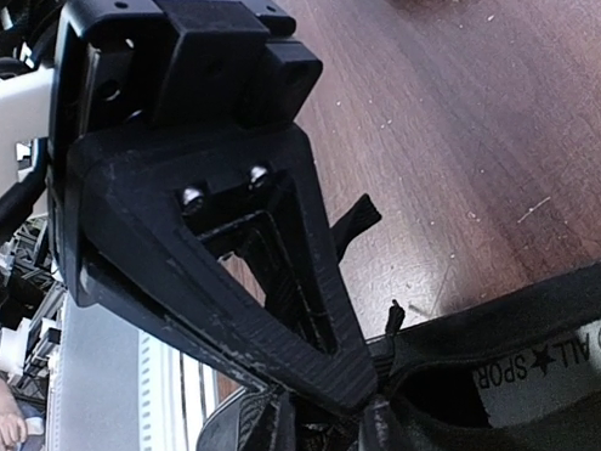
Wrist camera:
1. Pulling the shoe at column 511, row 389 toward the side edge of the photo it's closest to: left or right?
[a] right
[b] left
[a] right
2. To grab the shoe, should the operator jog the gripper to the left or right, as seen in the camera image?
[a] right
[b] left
[a] right
